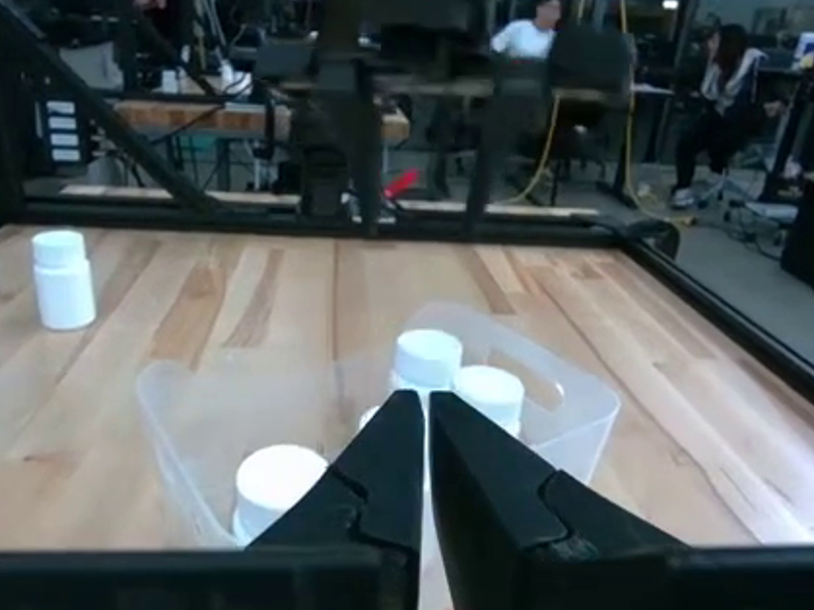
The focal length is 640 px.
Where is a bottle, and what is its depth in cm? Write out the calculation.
Position in the image: (59, 249)
Edge pixels: (57, 232), (69, 329)
Size in the image = √((69 - 57)² + (329 - 232)²) = 98 px
Physical size ≈ 7.6 cm
Distance = focal length × physical size / size in the image = 640 × 7.6 / 98 = 49.6 cm
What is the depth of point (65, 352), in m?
0.468
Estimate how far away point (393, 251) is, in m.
0.718
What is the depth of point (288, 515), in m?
0.064
